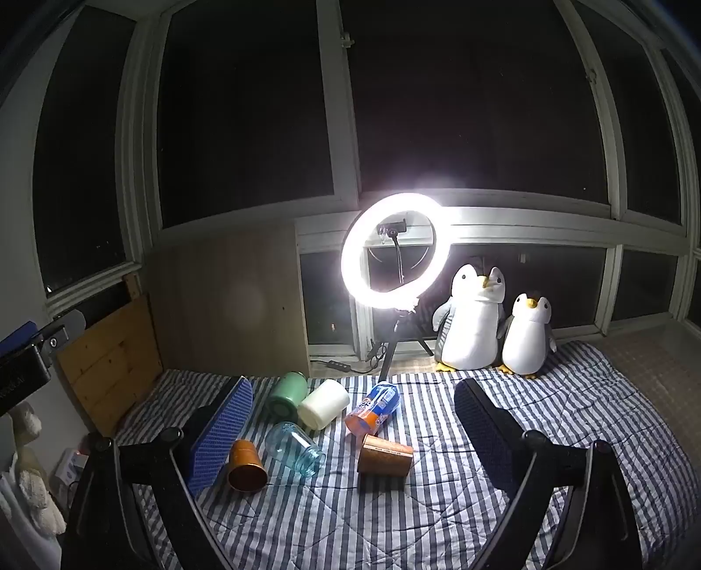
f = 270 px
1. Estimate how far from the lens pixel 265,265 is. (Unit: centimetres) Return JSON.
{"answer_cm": 65.8}
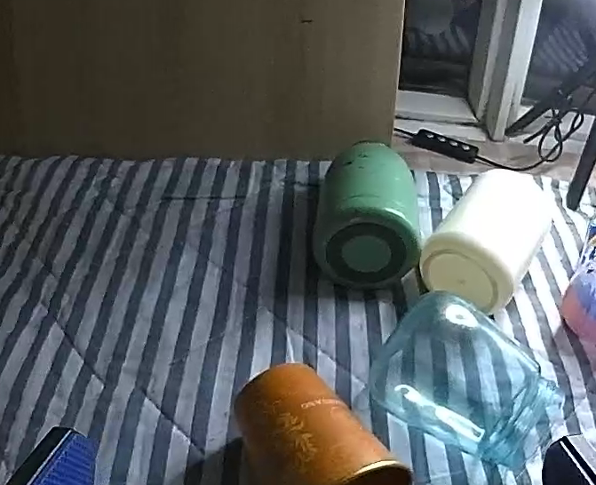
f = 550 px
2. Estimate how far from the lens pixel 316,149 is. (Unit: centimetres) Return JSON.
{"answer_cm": 51.6}
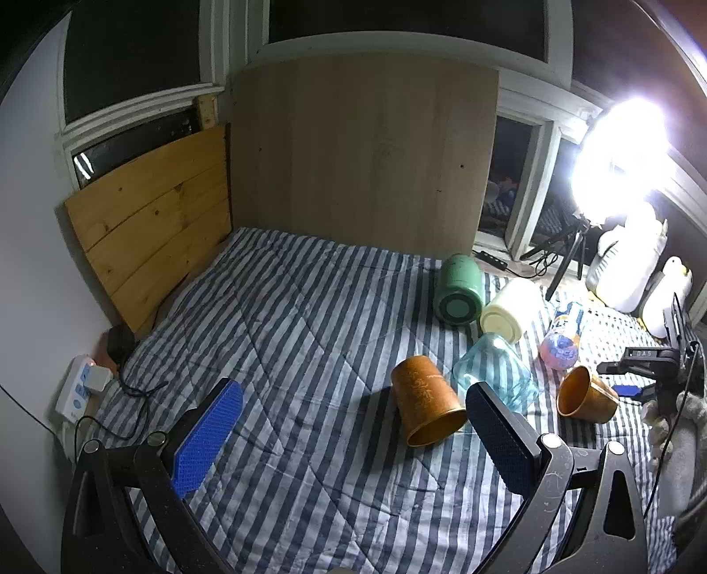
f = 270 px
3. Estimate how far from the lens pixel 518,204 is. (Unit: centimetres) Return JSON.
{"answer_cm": 50.8}
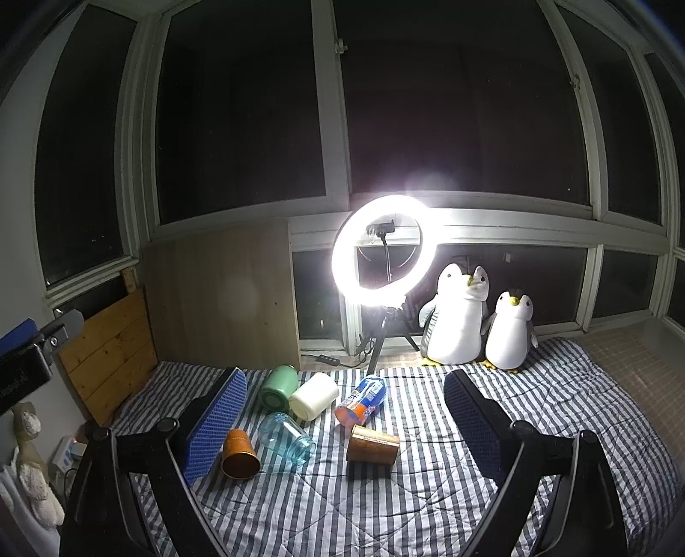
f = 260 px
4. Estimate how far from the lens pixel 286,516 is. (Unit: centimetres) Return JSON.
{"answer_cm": 31.0}
